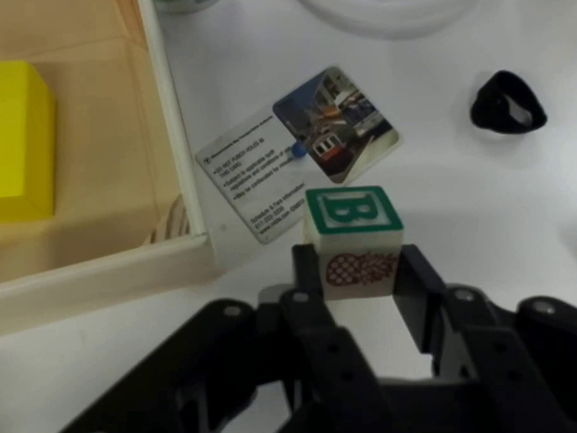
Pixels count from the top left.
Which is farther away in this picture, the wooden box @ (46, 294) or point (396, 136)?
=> point (396, 136)
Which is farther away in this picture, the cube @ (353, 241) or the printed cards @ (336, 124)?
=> the printed cards
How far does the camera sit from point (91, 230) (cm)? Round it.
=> approximately 20 centimetres
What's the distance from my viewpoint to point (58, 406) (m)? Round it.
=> approximately 0.18 metres
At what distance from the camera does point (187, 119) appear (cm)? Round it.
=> approximately 22 centimetres
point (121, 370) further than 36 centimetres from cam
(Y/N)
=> N
